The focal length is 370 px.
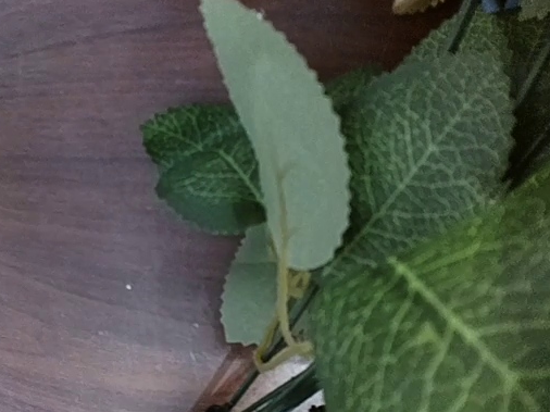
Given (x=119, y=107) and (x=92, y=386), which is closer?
(x=119, y=107)

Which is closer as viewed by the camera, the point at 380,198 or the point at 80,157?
the point at 380,198

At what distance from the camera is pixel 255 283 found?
101 mm

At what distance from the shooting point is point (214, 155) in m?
0.091

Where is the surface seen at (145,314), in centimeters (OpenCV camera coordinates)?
(-4.1, 3.4, 10.6)

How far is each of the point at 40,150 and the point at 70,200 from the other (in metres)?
0.019

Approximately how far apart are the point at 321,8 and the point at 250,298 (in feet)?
0.267

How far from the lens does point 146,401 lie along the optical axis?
114mm

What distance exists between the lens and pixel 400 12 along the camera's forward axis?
3.30 inches

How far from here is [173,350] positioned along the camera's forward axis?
0.356 ft

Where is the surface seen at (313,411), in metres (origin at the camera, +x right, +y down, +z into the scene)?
(0.010, 0.052, 0.082)

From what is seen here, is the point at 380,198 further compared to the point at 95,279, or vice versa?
the point at 95,279

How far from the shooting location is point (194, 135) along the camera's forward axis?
0.091 m

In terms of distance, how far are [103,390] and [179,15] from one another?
0.129 m

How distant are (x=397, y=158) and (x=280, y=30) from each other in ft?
0.145

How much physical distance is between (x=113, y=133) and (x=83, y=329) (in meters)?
0.068

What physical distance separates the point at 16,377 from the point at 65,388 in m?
0.028

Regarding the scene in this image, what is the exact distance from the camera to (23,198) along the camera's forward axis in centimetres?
10.0

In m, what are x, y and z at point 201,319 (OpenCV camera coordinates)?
(-0.022, 0.034, 0.105)

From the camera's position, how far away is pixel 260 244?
9.9 centimetres

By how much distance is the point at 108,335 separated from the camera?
0.357ft
